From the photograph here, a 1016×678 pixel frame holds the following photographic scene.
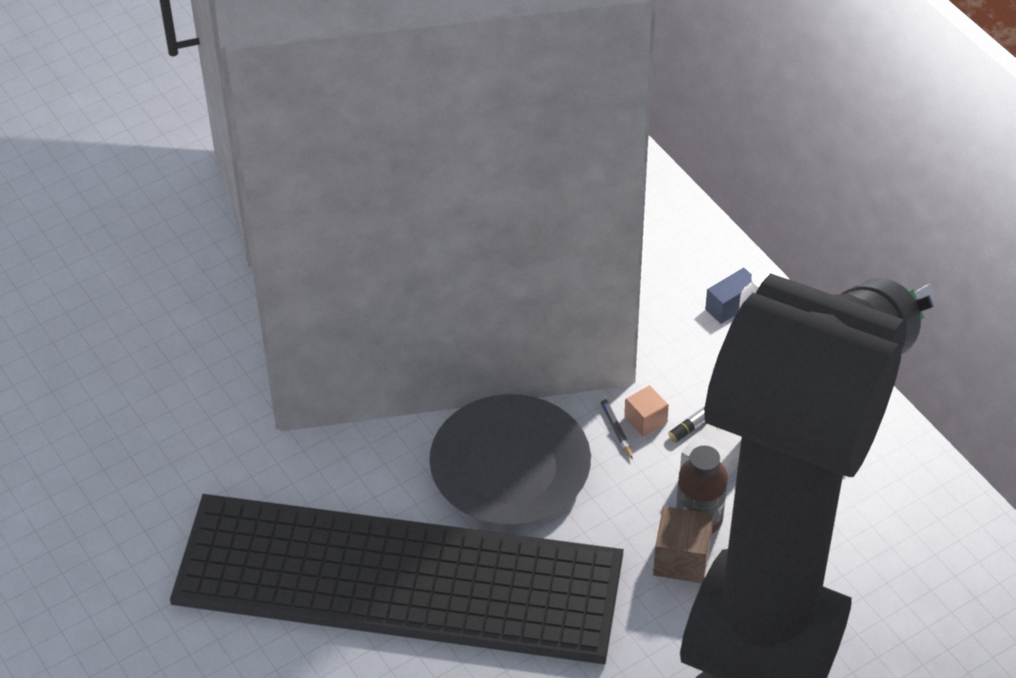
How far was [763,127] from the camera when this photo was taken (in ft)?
9.720

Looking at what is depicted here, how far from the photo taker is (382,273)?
220.4cm

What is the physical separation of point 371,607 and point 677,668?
0.304m

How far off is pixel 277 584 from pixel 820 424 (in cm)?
74.9

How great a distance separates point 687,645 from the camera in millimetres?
1956

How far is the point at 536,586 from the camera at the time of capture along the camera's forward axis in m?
2.221

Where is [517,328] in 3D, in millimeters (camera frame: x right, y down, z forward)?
(9, -11, 2301)

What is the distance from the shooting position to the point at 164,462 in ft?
7.691

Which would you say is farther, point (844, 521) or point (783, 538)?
point (844, 521)

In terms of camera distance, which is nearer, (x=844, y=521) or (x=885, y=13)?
(x=844, y=521)

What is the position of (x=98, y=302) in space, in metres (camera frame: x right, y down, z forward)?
(-0.452, -0.041, 2.486)

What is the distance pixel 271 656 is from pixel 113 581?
187 mm

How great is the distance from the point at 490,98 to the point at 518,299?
286 mm

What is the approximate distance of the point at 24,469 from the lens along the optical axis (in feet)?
7.678

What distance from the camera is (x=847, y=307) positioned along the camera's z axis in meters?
1.854

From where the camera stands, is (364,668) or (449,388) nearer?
(364,668)

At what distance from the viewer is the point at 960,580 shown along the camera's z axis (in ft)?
7.352
